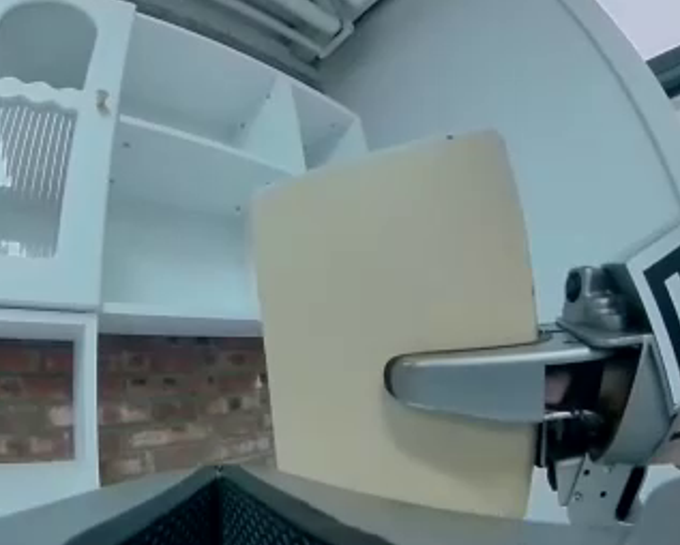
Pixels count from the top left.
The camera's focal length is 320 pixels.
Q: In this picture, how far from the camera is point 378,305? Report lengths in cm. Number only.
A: 19.9
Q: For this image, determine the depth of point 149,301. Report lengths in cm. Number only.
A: 59.9
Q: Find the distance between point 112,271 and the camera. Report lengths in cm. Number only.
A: 55.2
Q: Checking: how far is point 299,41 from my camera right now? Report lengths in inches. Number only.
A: 51.2
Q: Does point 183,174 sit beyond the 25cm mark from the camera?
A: Yep
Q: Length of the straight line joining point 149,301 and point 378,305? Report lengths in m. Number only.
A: 0.582
